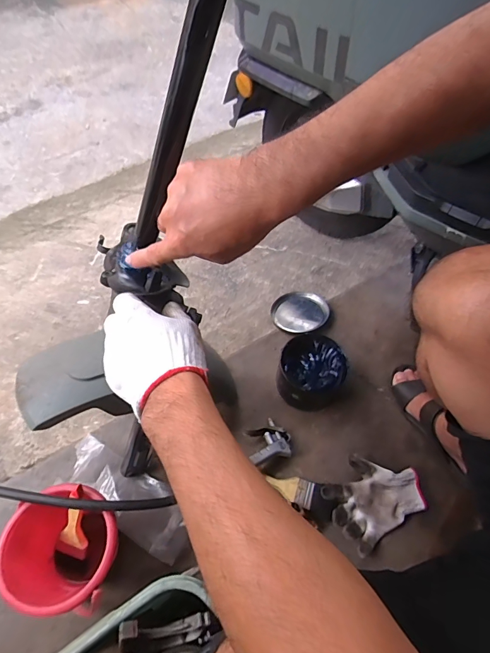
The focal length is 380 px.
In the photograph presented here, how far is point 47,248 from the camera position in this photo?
43.33 inches

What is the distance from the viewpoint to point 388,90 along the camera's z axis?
263mm

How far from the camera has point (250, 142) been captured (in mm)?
1583

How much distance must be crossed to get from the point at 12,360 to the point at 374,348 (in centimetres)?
78.5

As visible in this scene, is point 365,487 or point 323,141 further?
point 365,487

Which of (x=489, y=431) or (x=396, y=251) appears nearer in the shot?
(x=489, y=431)

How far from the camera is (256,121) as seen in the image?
165.1 centimetres

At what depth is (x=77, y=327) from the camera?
2.826 ft

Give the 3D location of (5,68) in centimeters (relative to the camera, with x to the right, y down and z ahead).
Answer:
(-122.8, -132.2, 193.6)

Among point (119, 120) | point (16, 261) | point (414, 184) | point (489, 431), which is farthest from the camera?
point (119, 120)

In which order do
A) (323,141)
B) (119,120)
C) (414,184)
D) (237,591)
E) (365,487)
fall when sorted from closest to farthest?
1. (237,591)
2. (323,141)
3. (414,184)
4. (365,487)
5. (119,120)

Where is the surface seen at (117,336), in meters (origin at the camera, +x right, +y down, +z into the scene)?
(-0.114, 0.009, 0.338)

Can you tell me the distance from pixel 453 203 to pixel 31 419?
2.084 feet

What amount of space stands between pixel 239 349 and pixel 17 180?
1.206m

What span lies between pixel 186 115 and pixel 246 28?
478 millimetres

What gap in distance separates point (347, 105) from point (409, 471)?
617 mm

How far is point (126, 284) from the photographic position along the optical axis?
1.319ft

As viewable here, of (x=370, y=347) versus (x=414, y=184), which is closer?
(x=414, y=184)

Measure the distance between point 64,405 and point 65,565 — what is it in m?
0.279

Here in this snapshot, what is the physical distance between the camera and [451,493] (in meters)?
0.667

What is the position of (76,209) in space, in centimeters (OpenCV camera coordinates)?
(-56.2, -39.0, 125.8)

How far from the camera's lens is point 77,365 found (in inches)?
19.67

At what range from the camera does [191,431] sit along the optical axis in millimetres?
254
